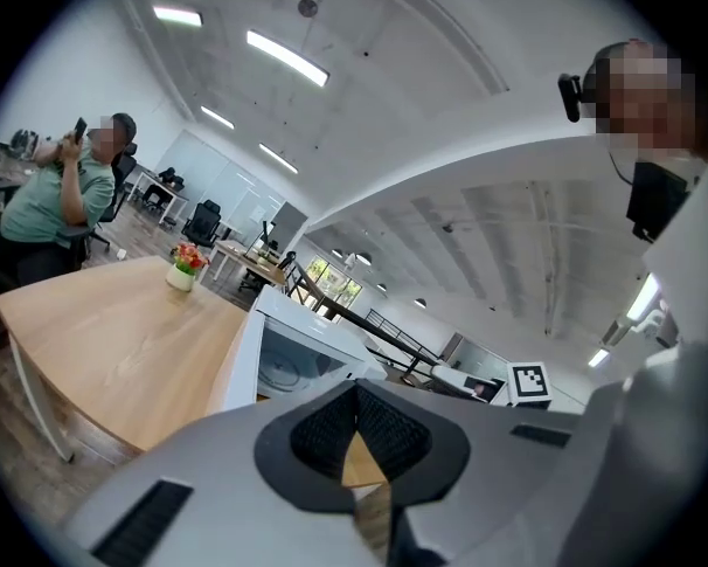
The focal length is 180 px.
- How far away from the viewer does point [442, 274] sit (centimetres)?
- 511.2 cm.
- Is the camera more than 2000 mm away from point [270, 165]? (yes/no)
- yes
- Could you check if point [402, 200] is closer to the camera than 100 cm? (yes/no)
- no
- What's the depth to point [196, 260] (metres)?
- The camera is 0.584 m from point [196, 260].
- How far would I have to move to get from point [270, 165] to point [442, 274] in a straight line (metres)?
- Straight line: 5.887 m.
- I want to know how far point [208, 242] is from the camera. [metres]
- It's roughly 2.565 m from the lens.
